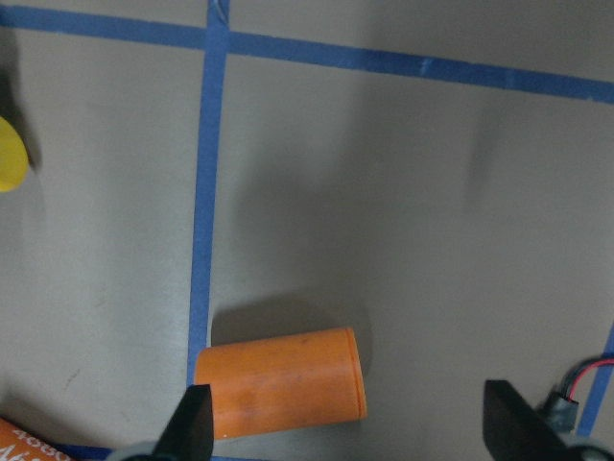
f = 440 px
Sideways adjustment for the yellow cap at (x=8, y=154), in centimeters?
left 14.9 centimeters
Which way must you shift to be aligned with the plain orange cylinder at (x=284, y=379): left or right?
left
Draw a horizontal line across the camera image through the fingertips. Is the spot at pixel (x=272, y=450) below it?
yes
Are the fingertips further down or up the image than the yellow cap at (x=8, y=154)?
down
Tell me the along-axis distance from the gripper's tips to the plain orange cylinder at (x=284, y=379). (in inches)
2.1 inches
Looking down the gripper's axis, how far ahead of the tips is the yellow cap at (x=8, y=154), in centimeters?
5.0 centimeters
